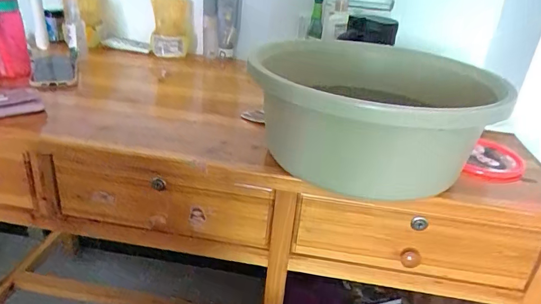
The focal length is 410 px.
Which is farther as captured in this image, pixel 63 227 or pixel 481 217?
pixel 63 227

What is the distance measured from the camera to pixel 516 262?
0.56 m

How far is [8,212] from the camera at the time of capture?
64.6cm

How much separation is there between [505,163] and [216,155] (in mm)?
434

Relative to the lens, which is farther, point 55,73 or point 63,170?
point 55,73

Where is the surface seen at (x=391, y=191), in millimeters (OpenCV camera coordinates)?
(172, 56, 580)

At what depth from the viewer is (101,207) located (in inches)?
24.63

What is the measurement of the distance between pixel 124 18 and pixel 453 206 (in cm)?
89.2

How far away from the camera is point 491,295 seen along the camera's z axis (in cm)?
58.7

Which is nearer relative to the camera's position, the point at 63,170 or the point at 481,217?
the point at 481,217

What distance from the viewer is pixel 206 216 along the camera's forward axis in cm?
60.4

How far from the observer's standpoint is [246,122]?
702 millimetres

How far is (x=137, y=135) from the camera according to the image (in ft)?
2.08

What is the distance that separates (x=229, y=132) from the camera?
668 mm

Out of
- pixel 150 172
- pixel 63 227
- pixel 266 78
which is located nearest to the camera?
pixel 266 78

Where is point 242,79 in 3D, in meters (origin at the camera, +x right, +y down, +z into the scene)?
(-0.064, -0.164, 0.920)

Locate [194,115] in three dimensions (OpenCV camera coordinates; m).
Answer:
(-0.132, -0.063, 0.711)

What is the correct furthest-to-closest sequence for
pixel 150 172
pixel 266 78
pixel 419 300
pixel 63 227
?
pixel 419 300, pixel 63 227, pixel 150 172, pixel 266 78

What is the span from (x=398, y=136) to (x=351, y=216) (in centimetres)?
16.5

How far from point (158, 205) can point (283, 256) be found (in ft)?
0.66

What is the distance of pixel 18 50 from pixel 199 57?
40.4cm

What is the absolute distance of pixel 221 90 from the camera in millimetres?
897
